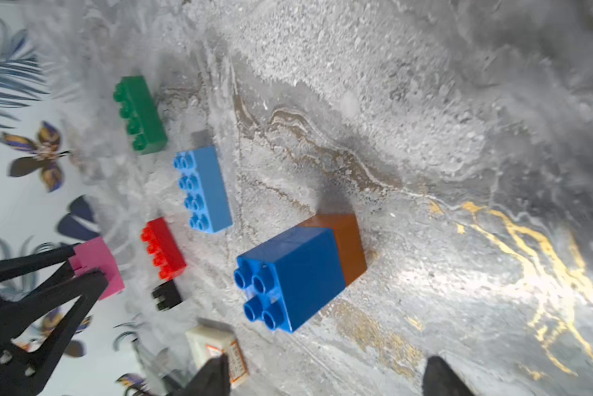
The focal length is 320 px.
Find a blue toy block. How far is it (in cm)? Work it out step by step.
Location: (196, 164)
Opposite edges: (186, 195), (224, 185)
Apparent size = √((224 - 186)² + (195 - 185)²) = 39 px
Actual size ≈ 3.1 cm
Distance from the camera = focal length · actual size / apparent size = 320 · 3.1 / 39 = 25.4 cm
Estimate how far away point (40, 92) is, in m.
0.633
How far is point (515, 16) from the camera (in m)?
0.105
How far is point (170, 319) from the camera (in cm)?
44.0
